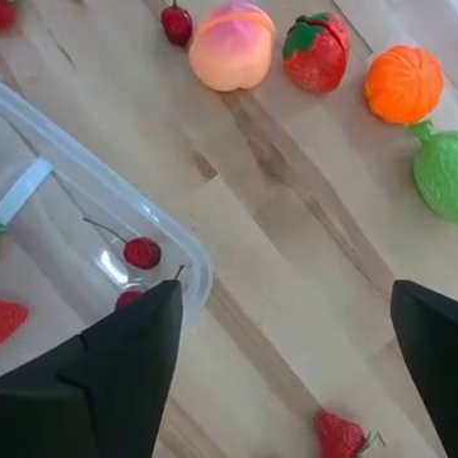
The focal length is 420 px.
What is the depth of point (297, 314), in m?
0.295
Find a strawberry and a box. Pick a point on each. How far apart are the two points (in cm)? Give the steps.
Strawberry: at (314, 55), depth ~ 25.8 cm
Box: at (8, 256), depth ~ 26.7 cm
Offset in the image plane ~ 23.4 cm
Depth offset = 26.7 - 25.8 = 0.9 cm
Distance = sqrt(offset in the image plane**2 + depth offset**2) = sqrt(23.4**2 + 0.9**2) = 23.4 cm
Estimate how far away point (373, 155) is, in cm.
30.3
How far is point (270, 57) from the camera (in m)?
0.265
